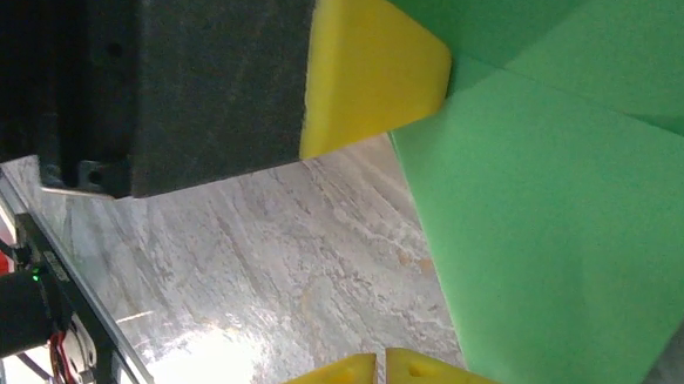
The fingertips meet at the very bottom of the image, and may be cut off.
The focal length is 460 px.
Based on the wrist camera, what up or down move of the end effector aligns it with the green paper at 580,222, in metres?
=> up: 0.028 meters
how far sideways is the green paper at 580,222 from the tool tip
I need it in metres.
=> right: 0.041 meters
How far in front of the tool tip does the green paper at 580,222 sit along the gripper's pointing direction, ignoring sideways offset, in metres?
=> 0.013 meters
